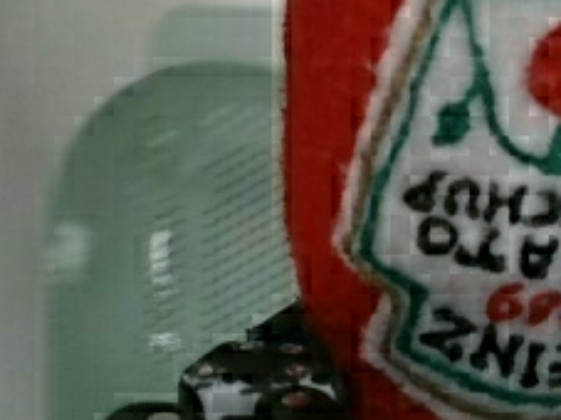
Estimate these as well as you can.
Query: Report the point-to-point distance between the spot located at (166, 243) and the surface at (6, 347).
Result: 3.8 inches
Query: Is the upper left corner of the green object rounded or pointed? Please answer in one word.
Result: Rounded
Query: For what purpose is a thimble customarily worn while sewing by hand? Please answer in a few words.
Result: Protecting the finger from the needle
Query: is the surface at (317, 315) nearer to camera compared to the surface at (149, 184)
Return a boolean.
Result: true
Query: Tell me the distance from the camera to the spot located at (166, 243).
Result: 16.1 inches
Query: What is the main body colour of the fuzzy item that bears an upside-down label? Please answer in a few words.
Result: Bright red
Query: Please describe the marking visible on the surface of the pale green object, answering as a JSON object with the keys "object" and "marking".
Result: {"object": "pale green object", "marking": "rows of short diagonal lines"}
